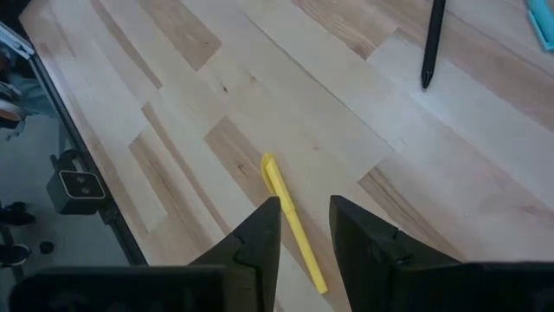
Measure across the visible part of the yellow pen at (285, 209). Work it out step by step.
Real size ≈ 13.8 cm
Edges: (263, 154), (320, 294)
Size in the image = sqrt((320 - 263)^2 + (294 - 154)^2) = 151 px
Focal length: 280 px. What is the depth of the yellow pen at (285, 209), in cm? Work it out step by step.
Depth = focal length * real size / size in the image = 280 * 13.8 / 151 = 25.6 cm
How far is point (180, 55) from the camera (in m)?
0.358
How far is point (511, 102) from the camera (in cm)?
22.2
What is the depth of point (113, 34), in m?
0.414
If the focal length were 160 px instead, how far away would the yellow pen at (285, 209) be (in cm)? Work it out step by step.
Depth = focal length * real size / size in the image = 160 * 13.8 / 151 = 14.6 cm
